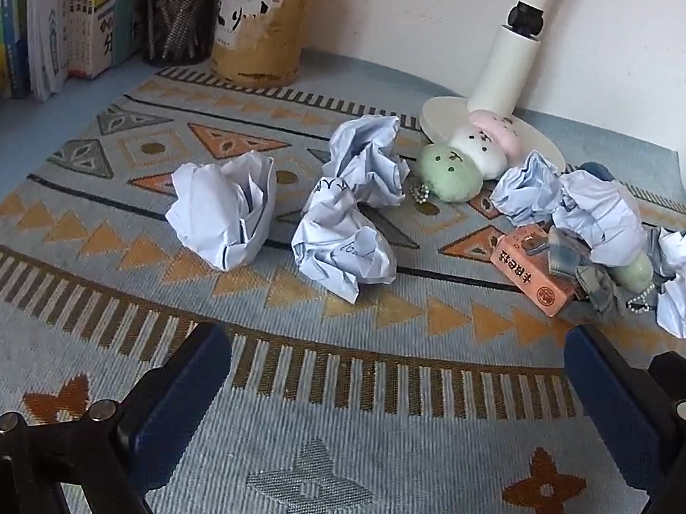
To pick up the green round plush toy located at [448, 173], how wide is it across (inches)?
Somewhere near 1.4 inches.
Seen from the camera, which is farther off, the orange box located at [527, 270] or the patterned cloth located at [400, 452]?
The orange box is more distant.
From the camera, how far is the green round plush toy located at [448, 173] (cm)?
It's about 27.7 centimetres away.
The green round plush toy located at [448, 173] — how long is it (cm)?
Roughly 5.0 centimetres at its longest.
